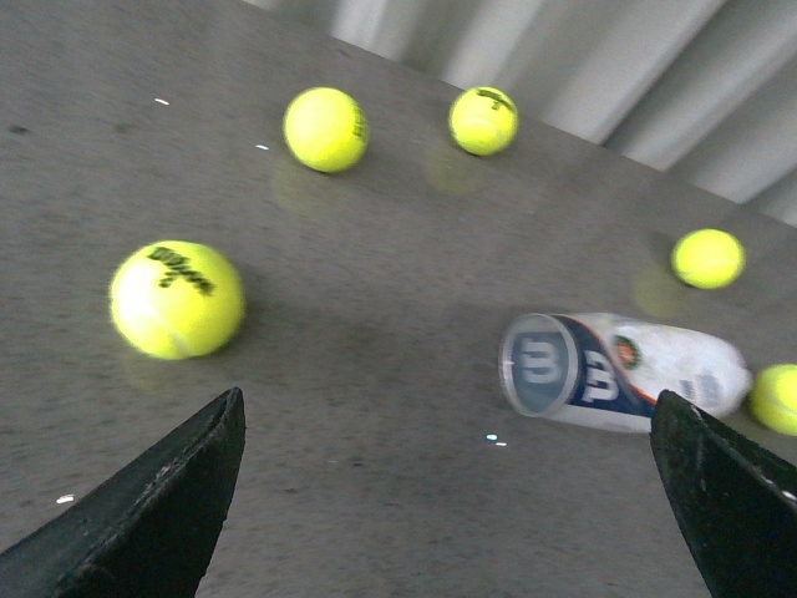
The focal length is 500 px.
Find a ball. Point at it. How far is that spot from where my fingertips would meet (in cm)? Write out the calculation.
Where the fingertips would meet: pixel (441, 411), depth ≈ 10.2 cm
Ball: pixel (176, 292), depth ≈ 25.7 cm
Ahead = object depth − fingertip depth = 25.7 − 10.2 = 15.5 cm
Right of the fingertips ≈ -12.4 cm
Down from the fingertips ≈ -2.9 cm
Total distance = √(ahead² + right² + down²) = √(15.5² + (-12.4)² + (-2.9)²) = 20.1 cm
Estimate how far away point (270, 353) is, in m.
0.33
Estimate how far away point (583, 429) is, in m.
0.40
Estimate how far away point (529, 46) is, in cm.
58.2
